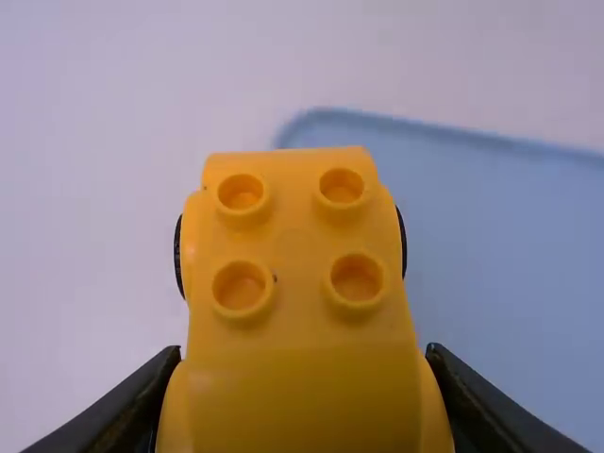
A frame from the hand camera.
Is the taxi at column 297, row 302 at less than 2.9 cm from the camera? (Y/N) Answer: N
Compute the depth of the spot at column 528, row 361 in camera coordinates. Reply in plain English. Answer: From where the picture was taken, the spot at column 528, row 361 is about 20.0 cm away.
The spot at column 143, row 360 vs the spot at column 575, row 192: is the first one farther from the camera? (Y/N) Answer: N
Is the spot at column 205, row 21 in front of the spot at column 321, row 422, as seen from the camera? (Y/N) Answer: N
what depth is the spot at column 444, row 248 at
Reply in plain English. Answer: Measured from the camera, the spot at column 444, row 248 is 21.5 cm away.
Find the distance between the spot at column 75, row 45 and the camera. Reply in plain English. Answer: From the lens, the spot at column 75, row 45 is about 23.3 cm away.
